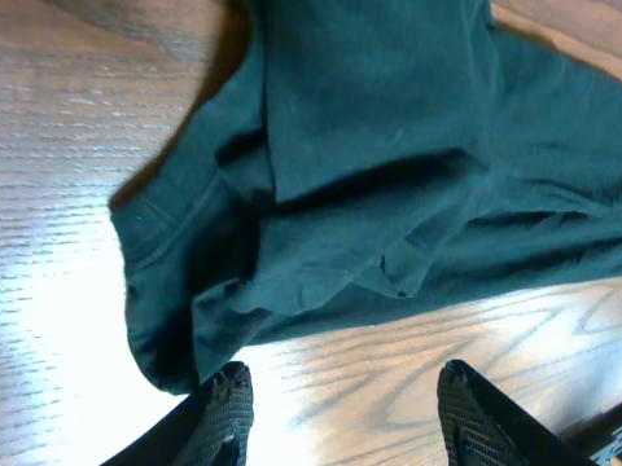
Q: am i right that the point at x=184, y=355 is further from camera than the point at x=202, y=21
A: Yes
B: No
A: A
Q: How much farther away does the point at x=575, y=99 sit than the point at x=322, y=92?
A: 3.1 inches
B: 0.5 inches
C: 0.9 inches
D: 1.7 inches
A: A
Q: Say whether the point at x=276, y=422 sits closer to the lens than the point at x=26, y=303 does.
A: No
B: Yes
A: A
